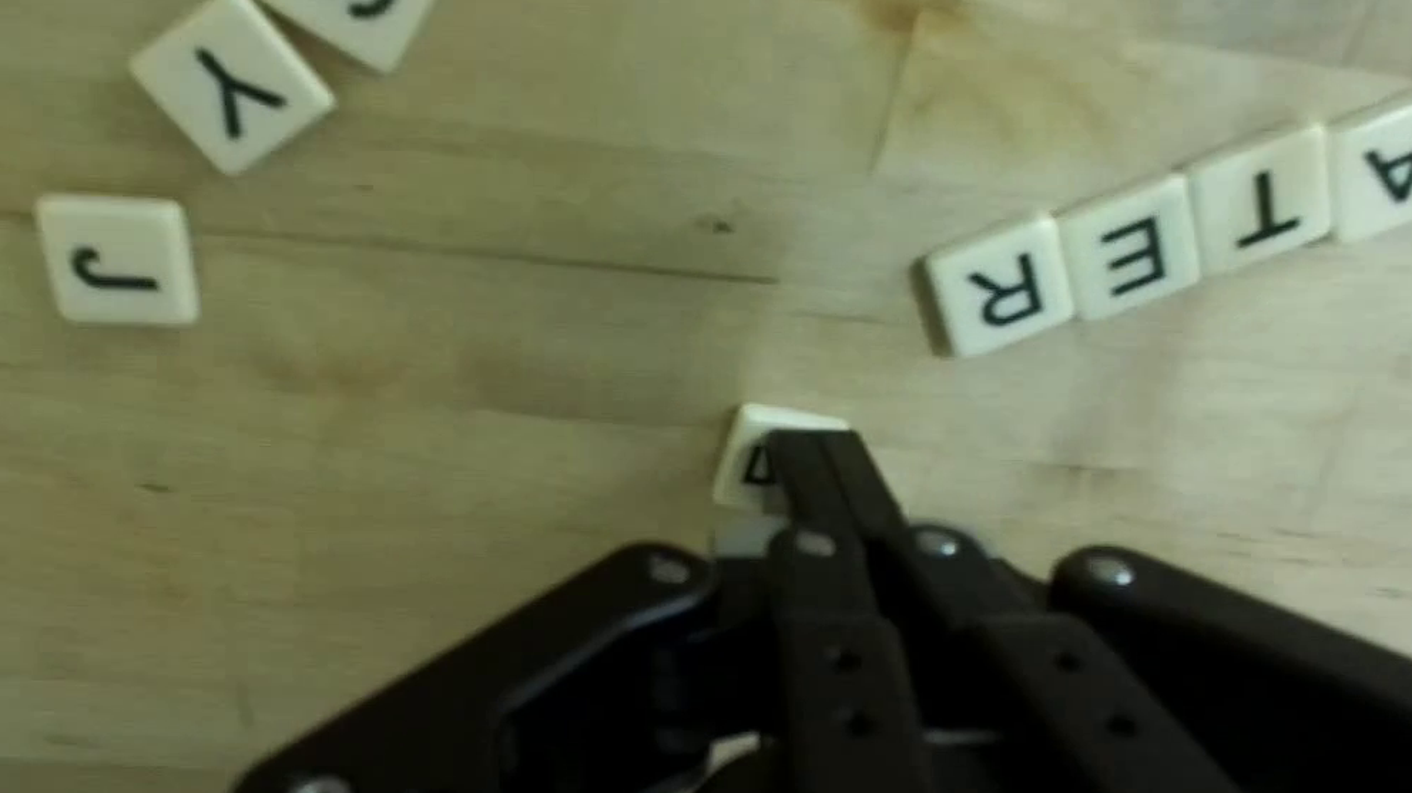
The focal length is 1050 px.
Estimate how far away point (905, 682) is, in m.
0.094
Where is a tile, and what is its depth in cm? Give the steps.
Location: (222, 71)
Edges: (181, 127), (284, 39)
Size in pixels = √((284 − 181)² + (127 − 39)²) = 135 px
Real size ≈ 1.9 cm
Distance from the camera = focal length × real size ÷ size in pixels = 1050 × 1.9 ÷ 135 = 14.8 cm
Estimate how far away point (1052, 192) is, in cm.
15.4
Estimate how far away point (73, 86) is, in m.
0.139
